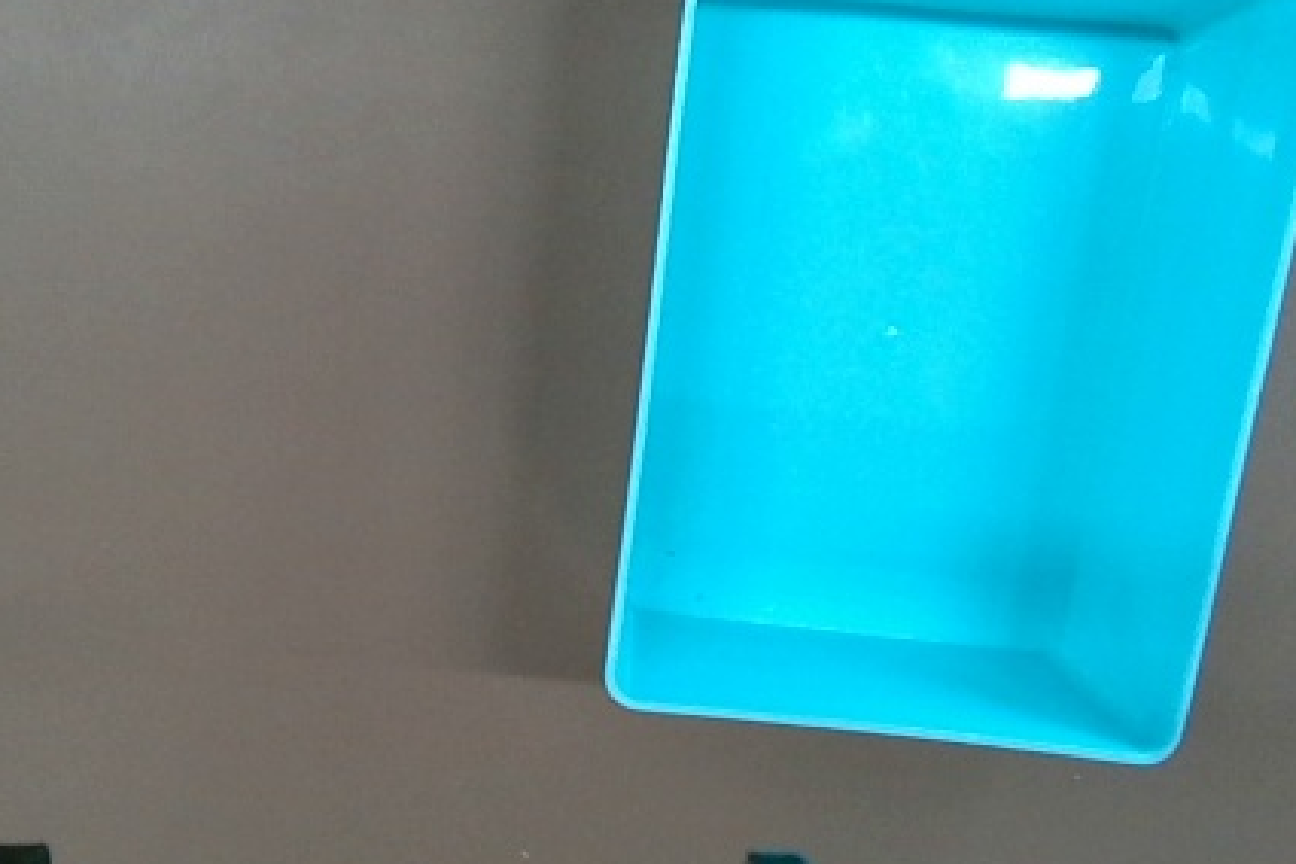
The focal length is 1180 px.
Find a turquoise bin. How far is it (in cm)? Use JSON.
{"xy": [984, 181], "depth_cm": 54.4}
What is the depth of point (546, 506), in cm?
58.8
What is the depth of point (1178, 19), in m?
0.51
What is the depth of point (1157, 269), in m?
0.52
